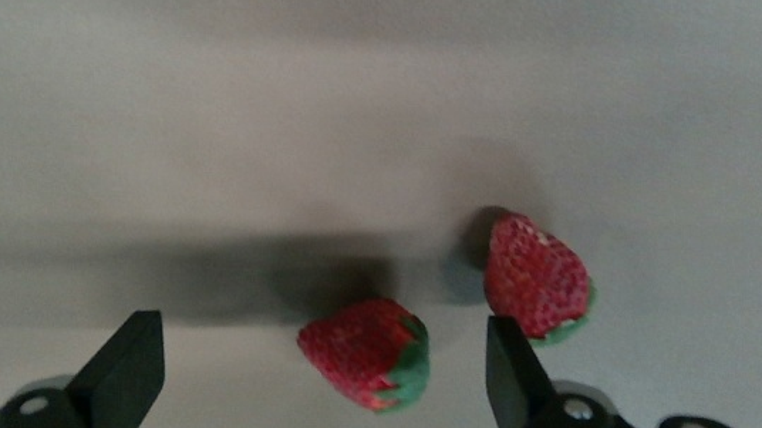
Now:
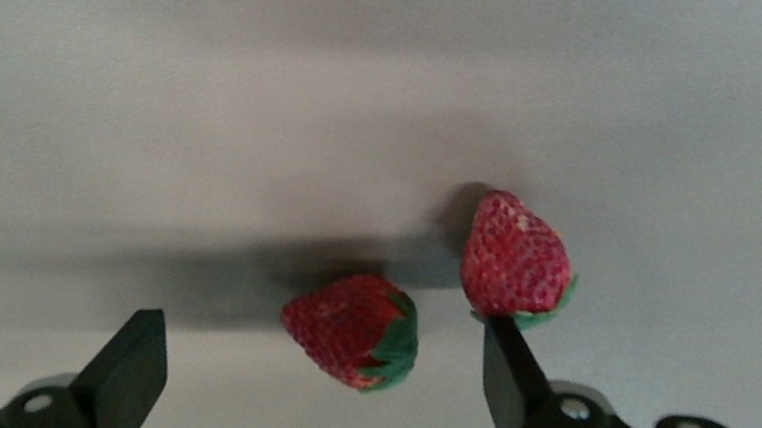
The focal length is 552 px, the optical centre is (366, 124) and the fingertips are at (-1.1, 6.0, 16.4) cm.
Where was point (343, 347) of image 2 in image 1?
[359, 372]
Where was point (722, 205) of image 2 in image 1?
[722, 205]
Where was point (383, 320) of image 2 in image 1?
[396, 345]
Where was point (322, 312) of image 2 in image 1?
[337, 337]
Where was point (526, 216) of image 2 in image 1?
[544, 234]
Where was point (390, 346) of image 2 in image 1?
[404, 369]
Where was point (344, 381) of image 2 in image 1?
[360, 403]
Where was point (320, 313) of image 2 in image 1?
[336, 338]
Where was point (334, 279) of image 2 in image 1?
[347, 299]
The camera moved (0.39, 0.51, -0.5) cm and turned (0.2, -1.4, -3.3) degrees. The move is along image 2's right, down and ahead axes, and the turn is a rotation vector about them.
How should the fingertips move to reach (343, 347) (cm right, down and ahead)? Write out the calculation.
Same point in image 1: (359, 372)
Lens distortion: small
Corrected for the turn = (359, 372) rotated by (-0.2, 1.4, 3.3) degrees = (358, 374)
Shift in y = 374 - 347 = 27 px
Pixels from centre = 374 - 124 = 250 px
Depth = (focal length * move down - pixels from centre * move ahead) / shift = (552 * 0.51 - 250 * (-0.5)) / 27 = (281.52 - (-125)) / 27 = 406.52 / 27 = 15.1 cm
Right of the camera = (x - centre x) * depth / focal length = (343 - 366) * 15.1 / 552 = -0.6 cm
Down from the camera = (y - centre y) * depth / focal length = (347 - 124) * 15.1 / 552 = 6.1 cm
Offset = (right, down, depth) - fingertips = (-0.6, 6.1, 15.1) - (-1.1, 6.0, 16.4) = (0.5, 0.1, -1.3) cm
Would closing now pinch that exact spot? yes
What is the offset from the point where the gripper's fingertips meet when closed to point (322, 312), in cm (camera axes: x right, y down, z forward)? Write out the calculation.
Same point in image 1: (337, 337)
Lens distortion: small
Corrected for the turn = (337, 337) rotated by (-0.2, 1.4, 3.3) degrees = (338, 337)
Shift in y = 337 - 312 = 25 px
Pixels from centre = 337 - 124 = 213 px
Depth = (focal length * move down - pixels from centre * move ahead) / shift = (552 * 0.51 - 213 * (-0.5)) / 25 = (281.52 - (-106.5)) / 25 = 388.02 / 25 = 15.5 cm
Right of the camera = (x - centre x) * depth / focal length = (322 - 366) * 15.5 / 552 = -1.2 cm
Down from the camera = (y - centre y) * depth / focal length = (312 - 124) * 15.5 / 552 = 5.3 cm
Offset = (right, down, depth) - fingertips = (-1.2, 5.3, 15.5) - (-1.1, 6.0, 16.4) = (-0.1, -0.7, -0.9) cm
Would closing now pinch that exact spot? yes
